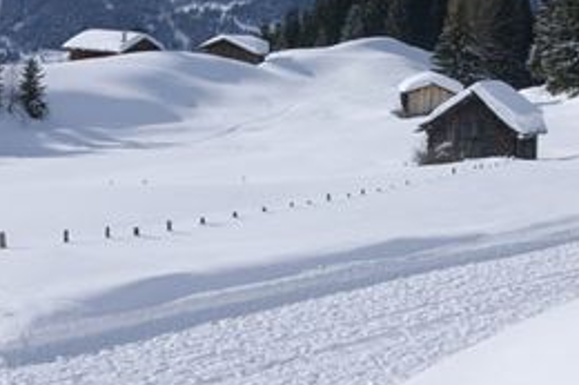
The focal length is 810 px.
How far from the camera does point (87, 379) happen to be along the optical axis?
11920mm

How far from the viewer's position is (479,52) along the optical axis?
246ft

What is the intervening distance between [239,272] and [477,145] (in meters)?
29.3

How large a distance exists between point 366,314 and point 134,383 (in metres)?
4.49

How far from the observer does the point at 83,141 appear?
66.5 m

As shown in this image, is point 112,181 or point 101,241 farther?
point 112,181

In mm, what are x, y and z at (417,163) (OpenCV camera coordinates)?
(7218, -1641, 45368)

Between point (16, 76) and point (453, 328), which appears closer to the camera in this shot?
point (453, 328)

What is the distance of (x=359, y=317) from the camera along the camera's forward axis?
47.1ft

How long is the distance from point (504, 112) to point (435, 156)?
475 cm

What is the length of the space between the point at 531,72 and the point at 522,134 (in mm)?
37266

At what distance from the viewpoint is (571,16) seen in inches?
2541

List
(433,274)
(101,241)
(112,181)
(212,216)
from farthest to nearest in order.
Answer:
1. (112,181)
2. (212,216)
3. (101,241)
4. (433,274)

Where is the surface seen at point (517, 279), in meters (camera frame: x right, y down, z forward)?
(4.71, 1.77, 16.73)

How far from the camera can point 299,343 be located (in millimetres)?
13050

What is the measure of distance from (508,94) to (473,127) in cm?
299

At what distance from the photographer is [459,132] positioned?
44.3 m

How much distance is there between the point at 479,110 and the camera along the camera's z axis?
4352 centimetres

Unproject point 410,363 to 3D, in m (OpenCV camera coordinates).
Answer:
(1.79, 2.49, 12.15)

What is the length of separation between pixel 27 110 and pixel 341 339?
63685 mm

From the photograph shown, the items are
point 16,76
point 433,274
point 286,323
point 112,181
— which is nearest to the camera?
point 286,323

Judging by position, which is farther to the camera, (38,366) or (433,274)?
(433,274)

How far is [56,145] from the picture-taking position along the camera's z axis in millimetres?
65454
